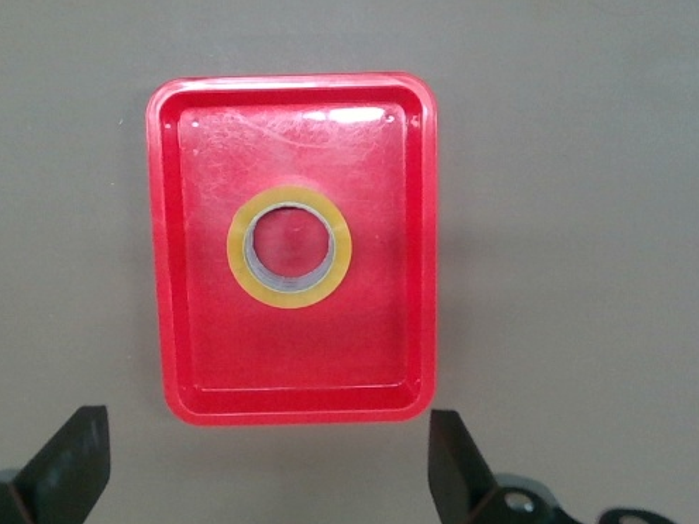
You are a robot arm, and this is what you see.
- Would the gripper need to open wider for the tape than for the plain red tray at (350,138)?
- no
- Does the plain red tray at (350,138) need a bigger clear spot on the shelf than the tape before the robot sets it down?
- yes
